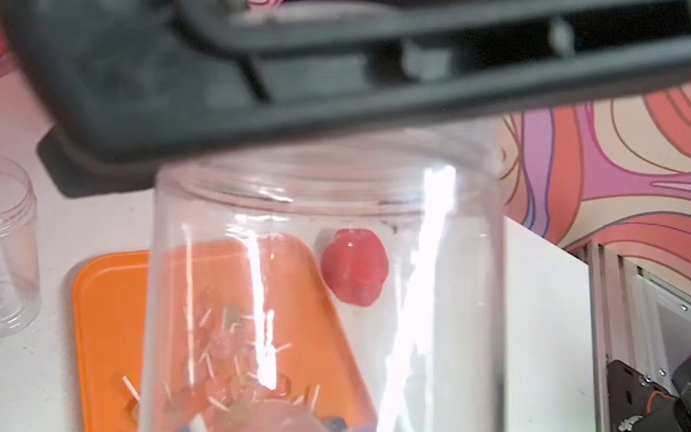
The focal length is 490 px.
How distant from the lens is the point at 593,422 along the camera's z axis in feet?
1.689

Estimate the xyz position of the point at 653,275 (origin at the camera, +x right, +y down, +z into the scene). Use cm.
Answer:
(42.6, 8.0, 75.2)

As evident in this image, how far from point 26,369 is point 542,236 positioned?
689 mm

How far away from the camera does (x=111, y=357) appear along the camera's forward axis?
350mm

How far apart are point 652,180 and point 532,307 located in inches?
9.56

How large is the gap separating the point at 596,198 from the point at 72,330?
0.666 metres

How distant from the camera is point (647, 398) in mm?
548

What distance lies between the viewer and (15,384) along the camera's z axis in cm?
31.3

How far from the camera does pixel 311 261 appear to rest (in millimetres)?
68

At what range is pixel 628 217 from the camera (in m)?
0.722

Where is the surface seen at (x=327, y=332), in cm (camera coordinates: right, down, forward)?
(-0.3, 1.5, 6.8)

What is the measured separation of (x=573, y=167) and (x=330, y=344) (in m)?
0.711

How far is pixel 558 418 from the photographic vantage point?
500 millimetres

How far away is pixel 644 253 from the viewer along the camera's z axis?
741 mm

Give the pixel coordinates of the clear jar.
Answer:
(321, 340)
